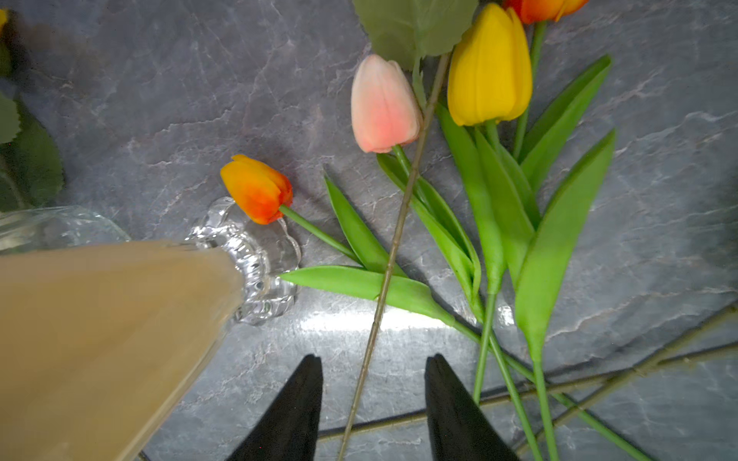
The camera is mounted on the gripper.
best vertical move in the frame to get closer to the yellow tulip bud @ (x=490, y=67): up
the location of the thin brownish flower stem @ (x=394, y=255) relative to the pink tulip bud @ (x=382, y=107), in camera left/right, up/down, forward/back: 8 millimetres right, 69 millimetres down and 21 millimetres forward
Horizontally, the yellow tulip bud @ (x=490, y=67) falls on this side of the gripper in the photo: right
